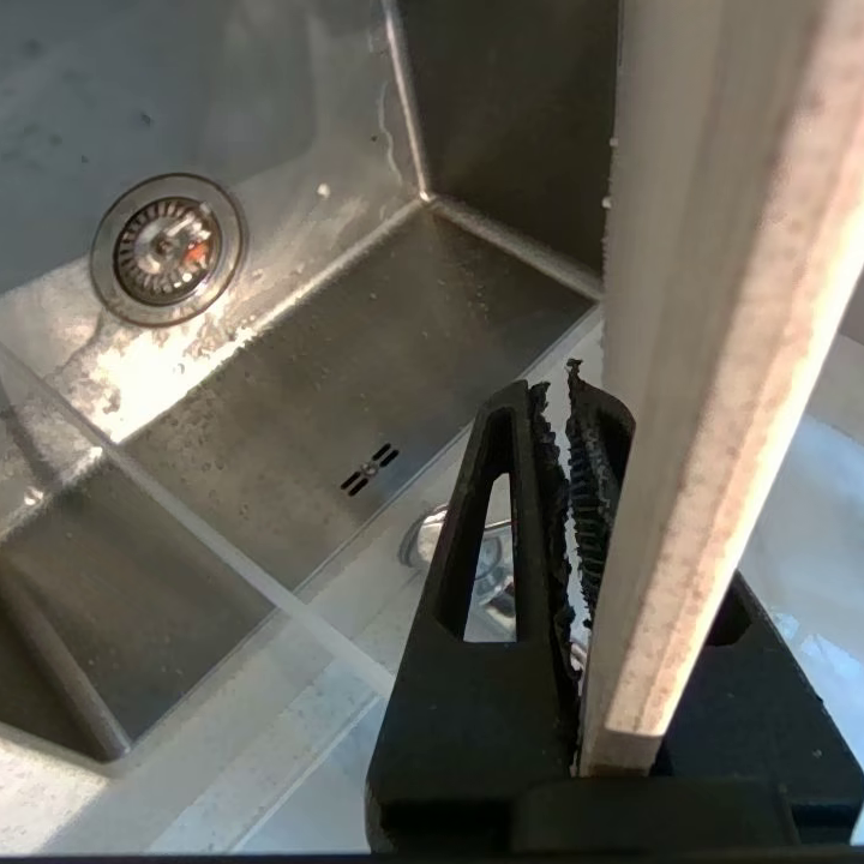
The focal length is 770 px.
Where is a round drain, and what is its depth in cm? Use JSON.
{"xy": [167, 238], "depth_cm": 54.5}
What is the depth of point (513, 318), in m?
0.65
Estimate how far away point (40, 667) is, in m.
0.49
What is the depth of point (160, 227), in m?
0.54
